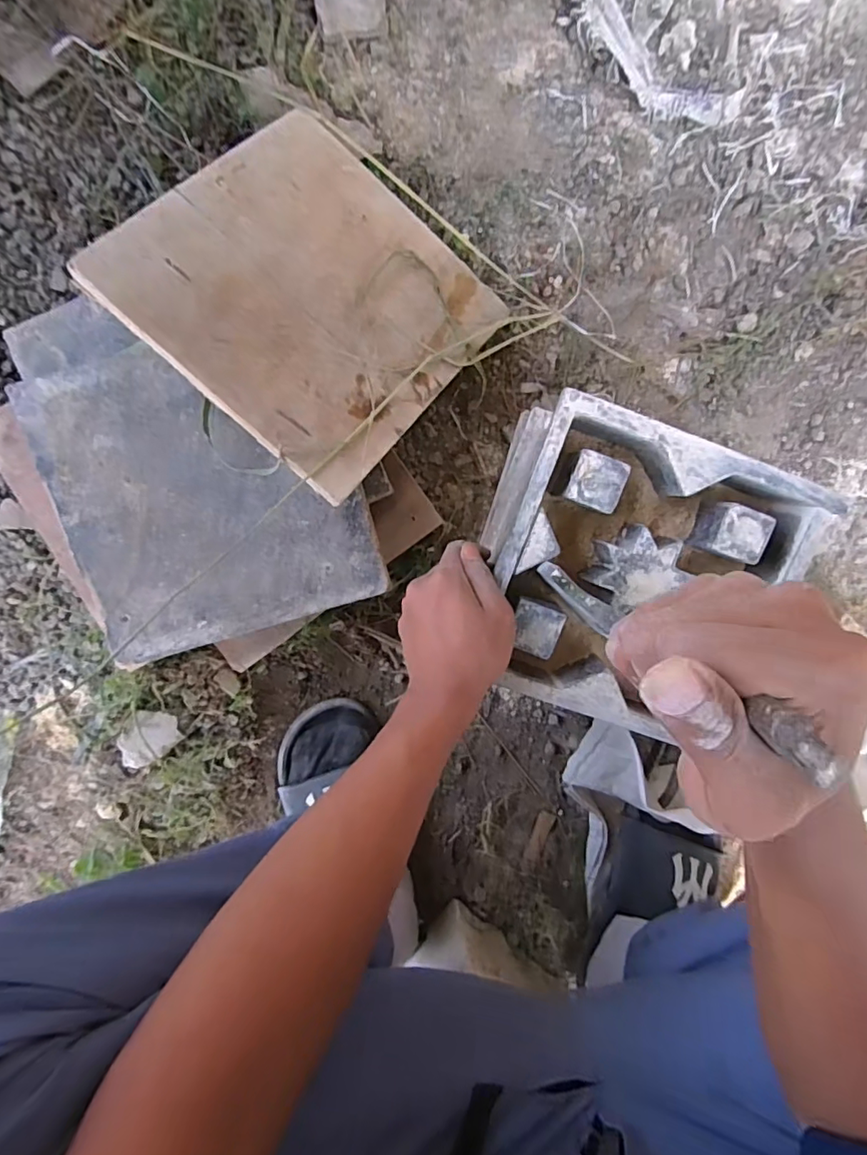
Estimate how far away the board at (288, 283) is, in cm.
42.9
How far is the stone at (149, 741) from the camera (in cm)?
53.3
